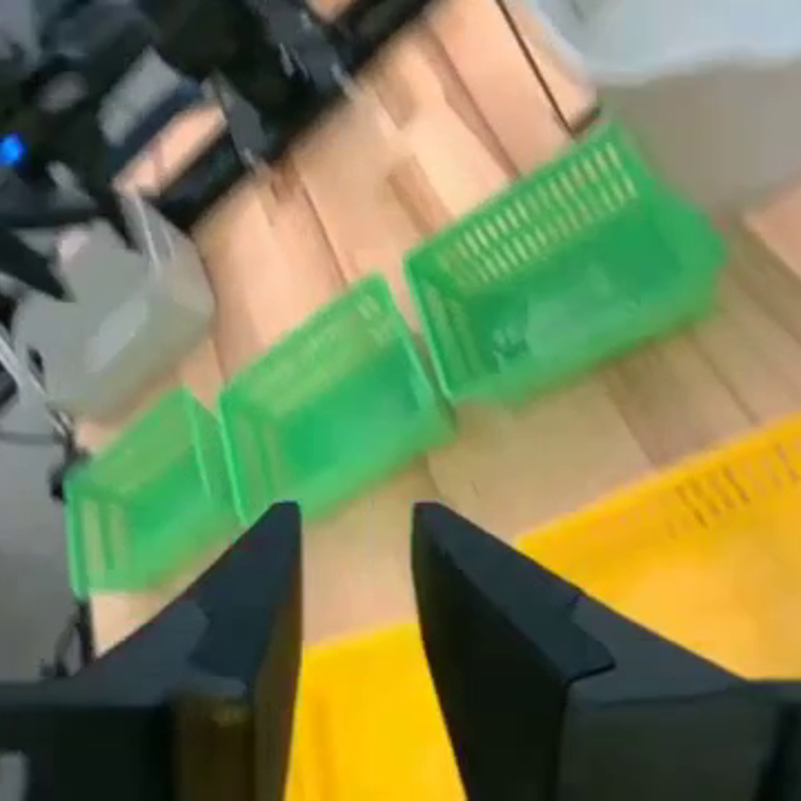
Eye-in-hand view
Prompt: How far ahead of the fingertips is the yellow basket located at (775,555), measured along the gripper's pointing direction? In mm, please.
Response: 183 millimeters

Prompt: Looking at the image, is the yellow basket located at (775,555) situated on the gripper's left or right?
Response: right

